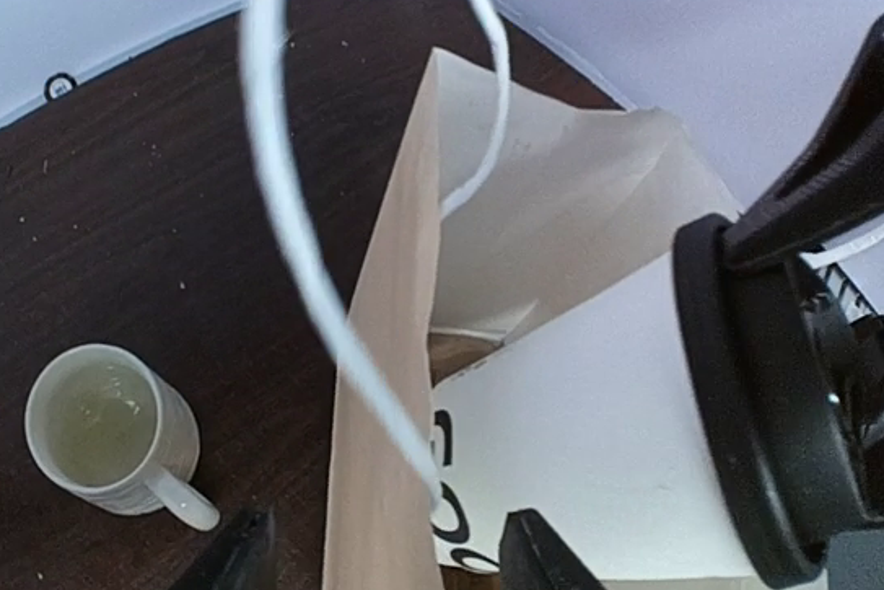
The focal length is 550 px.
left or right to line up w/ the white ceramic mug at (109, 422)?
Left!
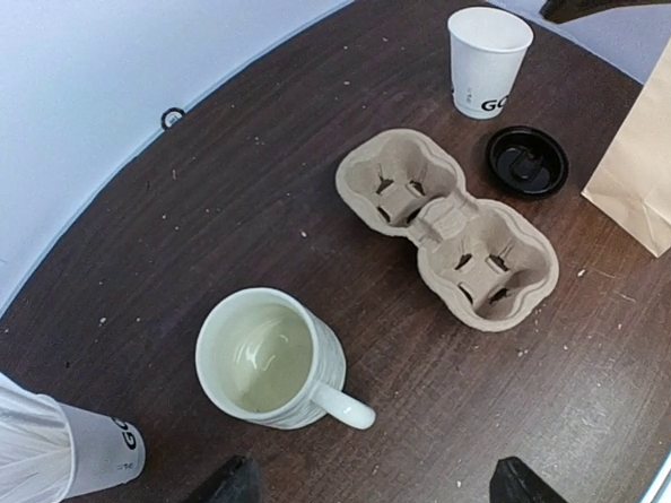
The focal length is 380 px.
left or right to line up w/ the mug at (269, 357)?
Left!
